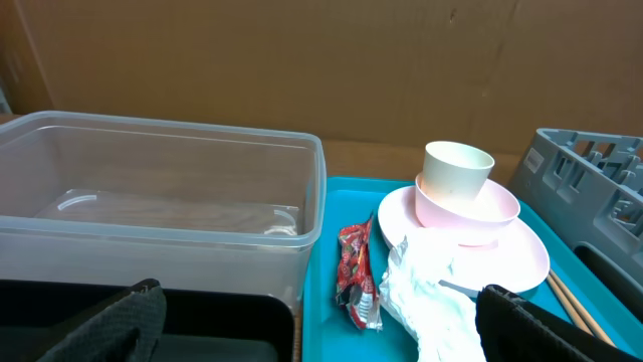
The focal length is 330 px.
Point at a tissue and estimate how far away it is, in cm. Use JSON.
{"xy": [434, 311], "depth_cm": 24.5}
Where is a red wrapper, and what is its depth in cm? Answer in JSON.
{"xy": [356, 297], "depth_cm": 27.4}
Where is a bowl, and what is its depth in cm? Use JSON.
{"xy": [476, 220], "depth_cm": 34.3}
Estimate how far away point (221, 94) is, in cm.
55.7
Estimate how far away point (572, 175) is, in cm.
39.3
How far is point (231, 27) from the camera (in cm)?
50.3
